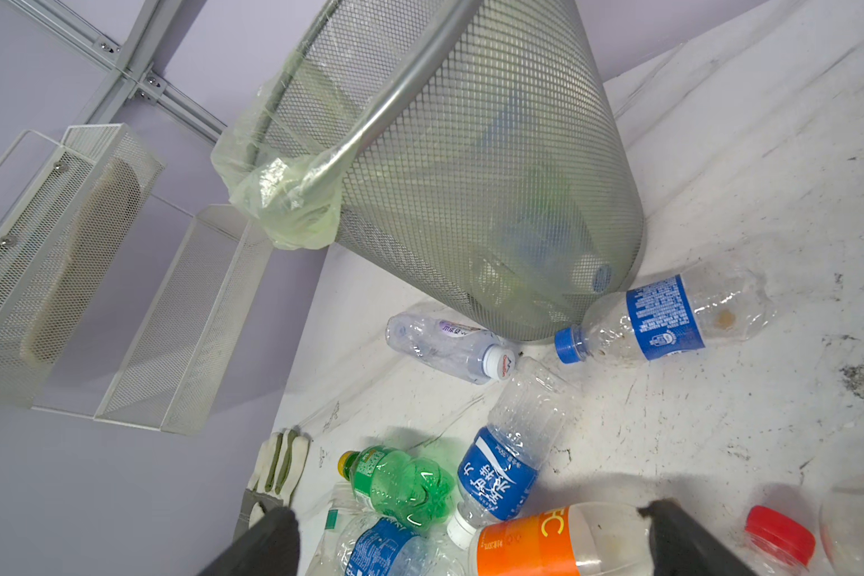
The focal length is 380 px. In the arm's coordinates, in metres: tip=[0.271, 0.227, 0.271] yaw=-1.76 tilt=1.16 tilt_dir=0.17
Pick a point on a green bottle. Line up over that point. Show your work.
Green bottle: pixel (405, 486)
Where the gripper would land: (694, 545)
Gap right in the image ≈ -0.231 m
Gap up in the image ≈ 0.052 m
Image right, in the arm's axes = (cos(yaw), sin(yaw)) = (cos(-1.76), sin(-1.76)) = (-0.188, -0.982)
Image up, in the arm's axes = (-sin(yaw), cos(yaw)) = (0.982, -0.188)
Move = gap right × image right + gap up × image up = -0.231 × (-0.188, -0.982) + 0.052 × (0.982, -0.188) = (0.094, 0.217) m
New position = tip + move = (0.271, 0.227) + (0.094, 0.217) = (0.365, 0.444) m
Distance to move = √(0.094² + 0.217²) = 0.236 m
Lined up to begin with (within 0.02 m)? 0.236 ≥ 0.02, so no
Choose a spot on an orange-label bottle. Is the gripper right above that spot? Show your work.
Orange-label bottle: pixel (528, 575)
Where the gripper would land: (694, 545)
Gap right in the image ≈ -0.099 m
Gap up in the image ≈ -0.016 m
Image right, in the arm's axes = (cos(yaw), sin(yaw)) = (cos(-1.76), sin(-1.76)) = (-0.188, -0.982)
Image up, in the arm's axes = (-sin(yaw), cos(yaw)) = (0.982, -0.188)
Move = gap right × image right + gap up × image up = -0.099 × (-0.188, -0.982) + (-0.016) × (0.982, -0.188) = (0.003, 0.100) m
New position = tip + move = (0.271, 0.227) + (0.003, 0.100) = (0.274, 0.327) m
Distance to move = √(0.003² + 0.100²) = 0.100 m
Lined up (within 0.02 m)? 0.100 ≥ 0.02, so no
